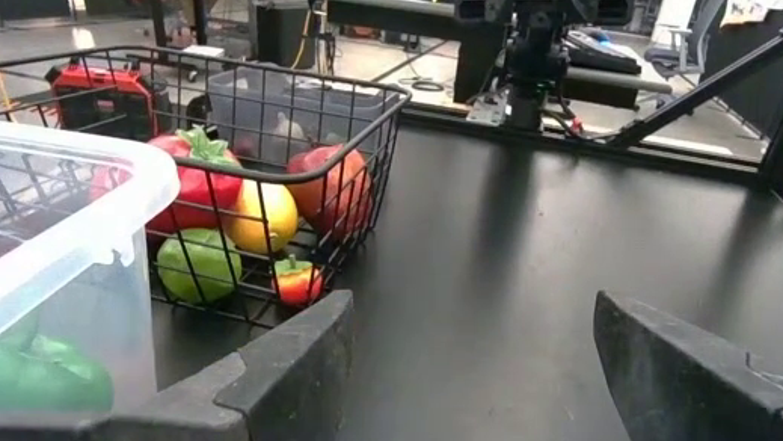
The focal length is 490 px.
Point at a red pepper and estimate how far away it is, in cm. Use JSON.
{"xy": [299, 275], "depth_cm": 33.8}
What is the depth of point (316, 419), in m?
0.081
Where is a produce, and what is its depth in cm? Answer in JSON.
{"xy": [202, 237], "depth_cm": 31.6}
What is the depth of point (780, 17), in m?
4.364
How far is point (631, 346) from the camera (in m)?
0.089
